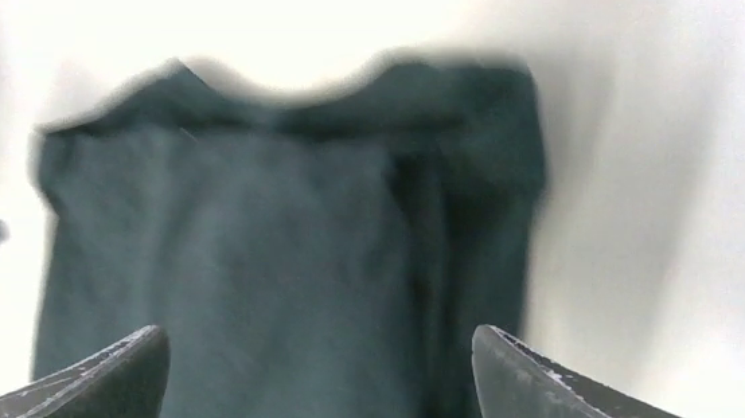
the black cloth at pixel (320, 252) less than 0.08 m from the end effector fingertips Yes.
